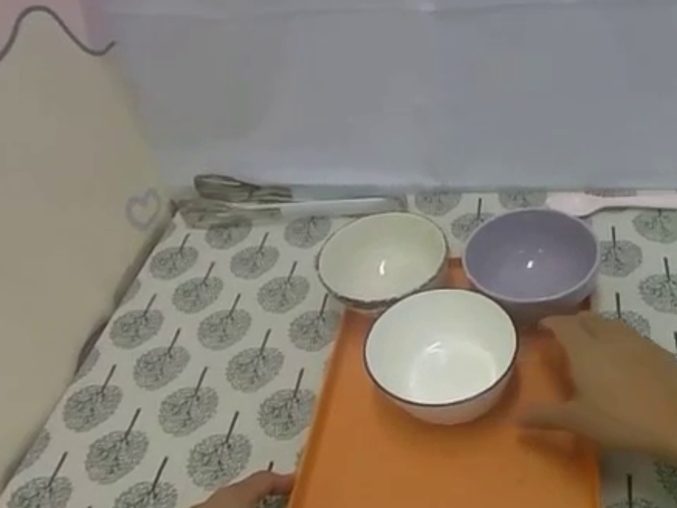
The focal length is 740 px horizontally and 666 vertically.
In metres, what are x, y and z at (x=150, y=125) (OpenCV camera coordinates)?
(-0.194, -0.151, 0.808)

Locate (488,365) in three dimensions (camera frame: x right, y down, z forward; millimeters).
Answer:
(122, 100, 597)

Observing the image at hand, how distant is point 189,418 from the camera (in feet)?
2.118

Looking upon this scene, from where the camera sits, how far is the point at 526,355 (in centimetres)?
59.8

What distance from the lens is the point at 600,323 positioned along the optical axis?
49.5cm

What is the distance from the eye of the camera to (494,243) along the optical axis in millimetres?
628

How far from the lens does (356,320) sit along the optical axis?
0.649 metres

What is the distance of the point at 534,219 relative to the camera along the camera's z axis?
2.100ft

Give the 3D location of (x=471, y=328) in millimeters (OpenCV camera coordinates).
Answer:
(108, 66, 594)

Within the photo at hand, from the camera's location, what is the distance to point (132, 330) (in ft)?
2.412

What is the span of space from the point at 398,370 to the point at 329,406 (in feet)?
0.201

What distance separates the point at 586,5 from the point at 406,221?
0.882 feet

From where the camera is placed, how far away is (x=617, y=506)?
49.0cm

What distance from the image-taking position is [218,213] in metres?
0.816

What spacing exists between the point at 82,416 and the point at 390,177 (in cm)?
36.7

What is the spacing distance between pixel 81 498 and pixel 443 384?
288 millimetres

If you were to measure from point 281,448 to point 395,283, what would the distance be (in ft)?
0.561
